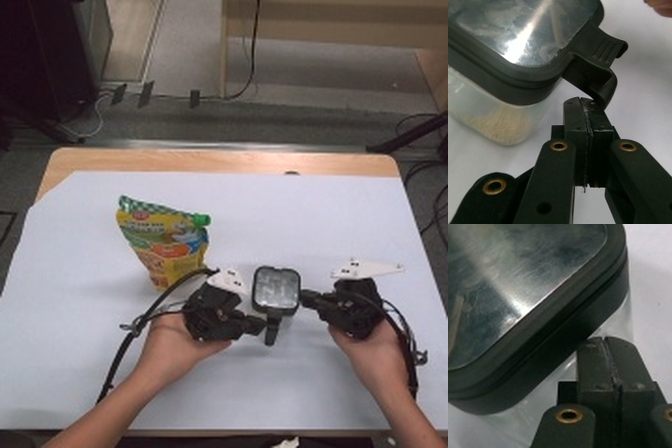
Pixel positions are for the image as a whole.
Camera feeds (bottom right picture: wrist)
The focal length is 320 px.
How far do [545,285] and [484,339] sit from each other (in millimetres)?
24

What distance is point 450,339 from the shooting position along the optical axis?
0.313 ft

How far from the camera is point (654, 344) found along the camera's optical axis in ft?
0.549

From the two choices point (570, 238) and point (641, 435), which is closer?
point (641, 435)

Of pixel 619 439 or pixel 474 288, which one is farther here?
pixel 474 288

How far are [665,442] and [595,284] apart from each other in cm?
5.2

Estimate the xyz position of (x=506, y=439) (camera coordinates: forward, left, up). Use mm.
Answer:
(161, 26, -52)

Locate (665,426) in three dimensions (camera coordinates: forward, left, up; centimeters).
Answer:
(6.4, -2.2, -1.9)

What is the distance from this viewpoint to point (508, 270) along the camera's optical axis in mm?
104

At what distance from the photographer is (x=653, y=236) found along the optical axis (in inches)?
8.23

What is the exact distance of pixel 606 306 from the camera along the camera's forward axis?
10.3cm

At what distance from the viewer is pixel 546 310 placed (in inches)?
3.67

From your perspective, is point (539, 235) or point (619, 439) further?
point (539, 235)

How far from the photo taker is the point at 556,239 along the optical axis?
10.6cm

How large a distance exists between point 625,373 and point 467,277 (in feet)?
0.195

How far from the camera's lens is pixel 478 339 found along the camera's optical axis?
9.3 centimetres
